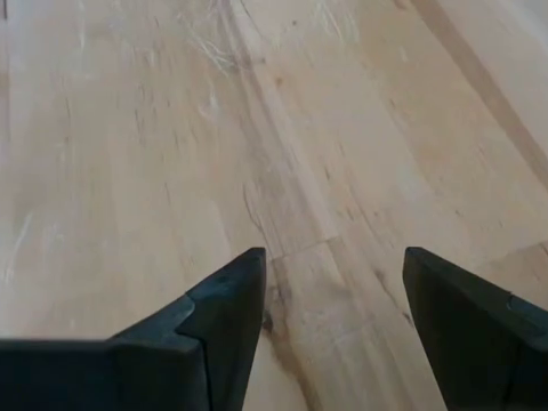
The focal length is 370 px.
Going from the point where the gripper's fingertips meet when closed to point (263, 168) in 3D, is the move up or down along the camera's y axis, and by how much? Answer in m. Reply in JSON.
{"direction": "up", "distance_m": 0.035}

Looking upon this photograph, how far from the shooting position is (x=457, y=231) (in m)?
0.14

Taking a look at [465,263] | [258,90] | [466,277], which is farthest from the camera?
[258,90]

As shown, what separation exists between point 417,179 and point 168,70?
13.6 centimetres

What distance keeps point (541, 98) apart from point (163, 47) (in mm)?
191

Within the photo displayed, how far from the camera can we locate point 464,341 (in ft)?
0.24

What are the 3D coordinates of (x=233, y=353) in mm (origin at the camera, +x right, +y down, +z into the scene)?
(-8, 29, 72)

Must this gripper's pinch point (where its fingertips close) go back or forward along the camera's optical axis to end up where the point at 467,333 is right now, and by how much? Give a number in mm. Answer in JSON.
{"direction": "back", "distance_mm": 36}

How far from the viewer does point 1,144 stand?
0.19 meters

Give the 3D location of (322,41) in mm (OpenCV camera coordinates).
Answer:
(25, -85, 191)

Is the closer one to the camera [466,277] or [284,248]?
[466,277]

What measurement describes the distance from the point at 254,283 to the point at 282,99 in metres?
0.12

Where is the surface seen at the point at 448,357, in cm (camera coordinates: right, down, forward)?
(3.9, 3.4, 7.9)

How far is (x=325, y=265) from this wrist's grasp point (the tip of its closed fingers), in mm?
36

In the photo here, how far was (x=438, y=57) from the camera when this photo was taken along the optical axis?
0.18 metres

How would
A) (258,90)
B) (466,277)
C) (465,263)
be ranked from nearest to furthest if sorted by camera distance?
(466,277) < (465,263) < (258,90)

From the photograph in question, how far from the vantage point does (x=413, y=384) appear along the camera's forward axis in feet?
0.40

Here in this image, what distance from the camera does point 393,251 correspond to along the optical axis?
142mm

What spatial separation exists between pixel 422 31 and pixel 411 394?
0.559 feet

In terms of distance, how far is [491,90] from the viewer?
16.6 cm

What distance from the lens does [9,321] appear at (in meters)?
0.15

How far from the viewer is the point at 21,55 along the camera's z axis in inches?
8.37

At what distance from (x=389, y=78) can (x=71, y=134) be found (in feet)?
0.51

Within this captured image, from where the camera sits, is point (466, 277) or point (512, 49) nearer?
point (466, 277)

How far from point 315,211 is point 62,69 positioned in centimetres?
15.8

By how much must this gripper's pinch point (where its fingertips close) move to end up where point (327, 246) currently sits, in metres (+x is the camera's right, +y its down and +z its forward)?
(0.001, -0.002, 0.039)

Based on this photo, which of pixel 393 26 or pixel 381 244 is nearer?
pixel 381 244
